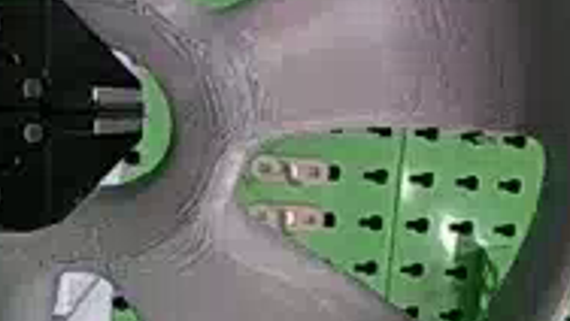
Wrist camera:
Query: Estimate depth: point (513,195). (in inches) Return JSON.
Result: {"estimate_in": 27.2}
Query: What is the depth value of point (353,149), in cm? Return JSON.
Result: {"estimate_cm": 68.3}
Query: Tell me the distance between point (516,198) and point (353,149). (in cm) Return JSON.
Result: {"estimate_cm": 18.9}
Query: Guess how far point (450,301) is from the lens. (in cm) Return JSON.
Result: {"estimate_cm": 71.0}
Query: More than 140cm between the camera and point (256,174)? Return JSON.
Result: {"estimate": false}
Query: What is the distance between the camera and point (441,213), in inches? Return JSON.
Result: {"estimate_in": 27.3}
